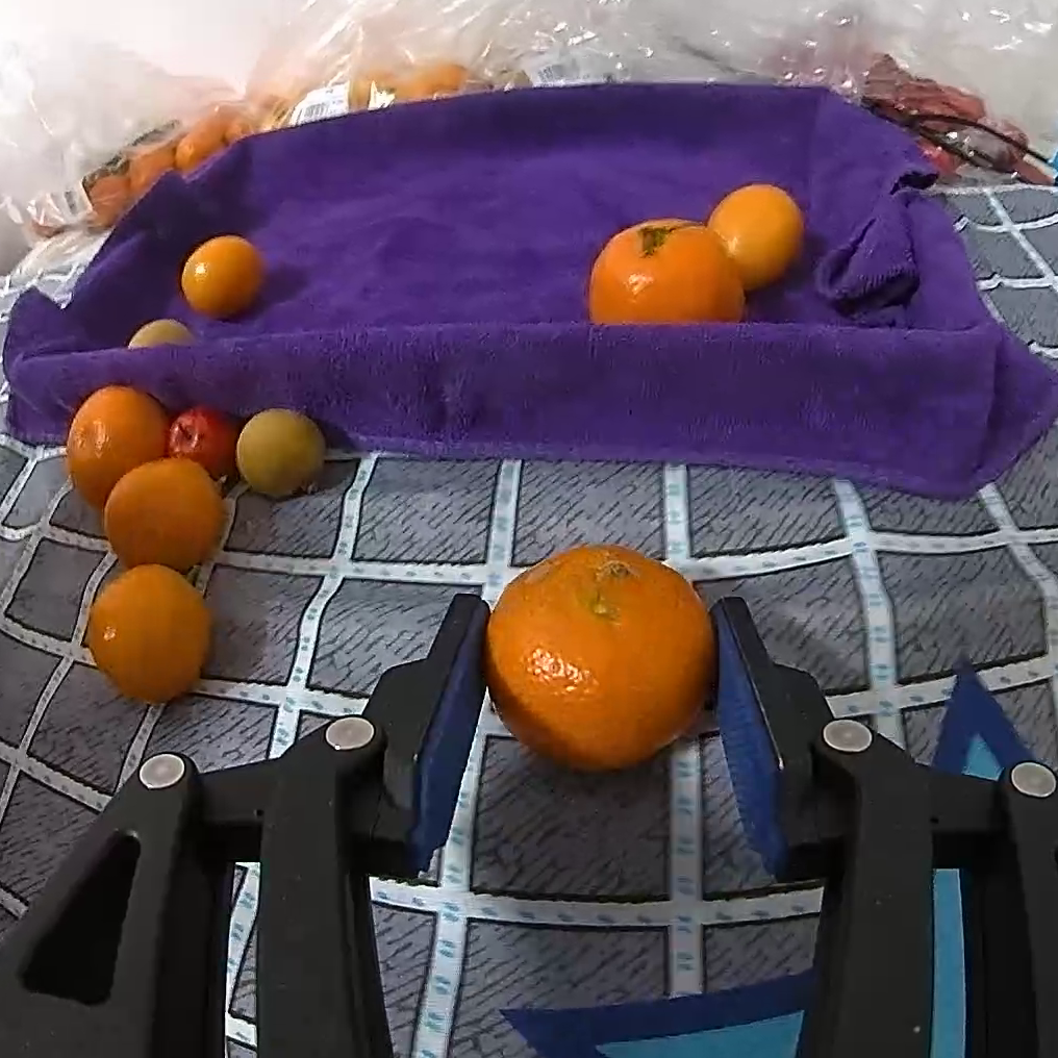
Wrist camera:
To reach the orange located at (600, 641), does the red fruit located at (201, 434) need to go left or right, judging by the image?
right
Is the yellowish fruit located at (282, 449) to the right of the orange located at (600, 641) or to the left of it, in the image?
left
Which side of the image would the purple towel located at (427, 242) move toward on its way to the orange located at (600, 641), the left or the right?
right
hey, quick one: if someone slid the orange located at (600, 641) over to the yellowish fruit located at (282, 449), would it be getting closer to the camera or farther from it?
farther
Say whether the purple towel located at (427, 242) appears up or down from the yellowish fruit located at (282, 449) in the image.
up
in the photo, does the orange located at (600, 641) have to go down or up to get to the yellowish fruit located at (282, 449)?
up
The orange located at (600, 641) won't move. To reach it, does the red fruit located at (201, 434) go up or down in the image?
down
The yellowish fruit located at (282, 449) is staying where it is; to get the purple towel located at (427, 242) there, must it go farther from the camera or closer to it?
closer
